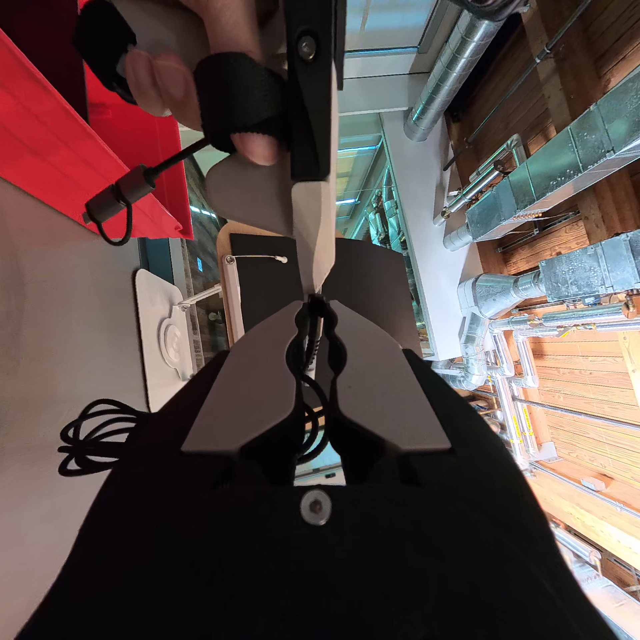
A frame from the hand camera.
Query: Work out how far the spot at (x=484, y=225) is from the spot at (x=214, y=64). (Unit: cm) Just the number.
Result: 282.3
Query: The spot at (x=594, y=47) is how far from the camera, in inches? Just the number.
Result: 77.2
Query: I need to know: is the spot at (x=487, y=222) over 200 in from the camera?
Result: Nope
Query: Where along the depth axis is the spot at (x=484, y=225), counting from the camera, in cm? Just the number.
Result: 237.1
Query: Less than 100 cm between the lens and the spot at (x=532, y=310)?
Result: Nope
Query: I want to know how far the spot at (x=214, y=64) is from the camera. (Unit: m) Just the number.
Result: 0.089
